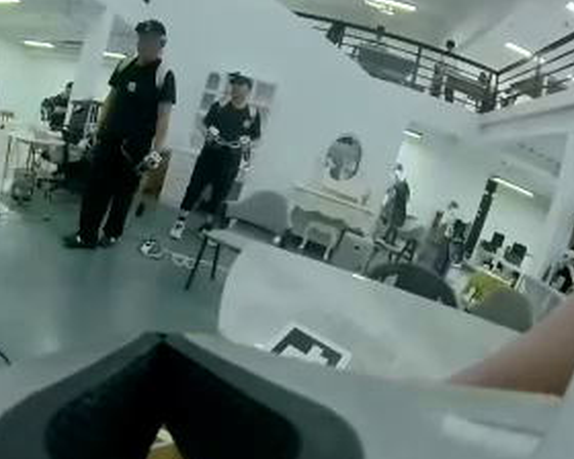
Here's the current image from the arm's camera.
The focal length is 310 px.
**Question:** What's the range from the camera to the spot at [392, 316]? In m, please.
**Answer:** 0.89m.

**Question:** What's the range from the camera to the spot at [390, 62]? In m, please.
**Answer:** 5.15m.

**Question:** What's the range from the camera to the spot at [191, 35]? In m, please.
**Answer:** 3.48m.

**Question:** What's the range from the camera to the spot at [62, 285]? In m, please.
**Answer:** 1.37m.

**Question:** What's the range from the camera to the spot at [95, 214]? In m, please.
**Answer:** 1.84m.

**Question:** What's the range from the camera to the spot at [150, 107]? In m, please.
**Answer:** 1.79m.

